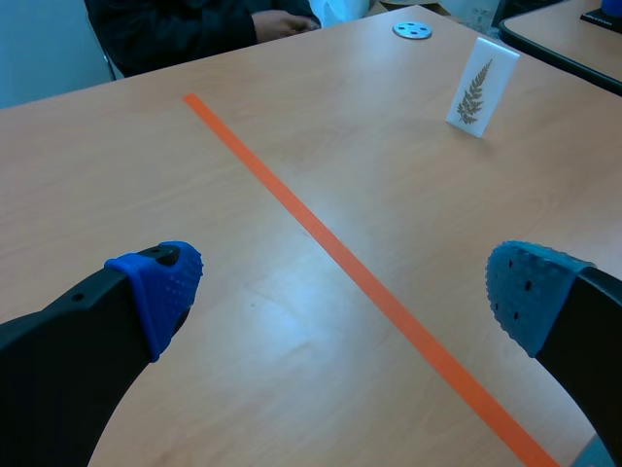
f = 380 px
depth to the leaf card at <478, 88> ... 487 mm
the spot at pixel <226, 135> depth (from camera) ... 492 mm
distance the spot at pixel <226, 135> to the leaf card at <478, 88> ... 329 mm
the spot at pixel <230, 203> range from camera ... 417 mm
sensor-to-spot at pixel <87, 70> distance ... 945 mm
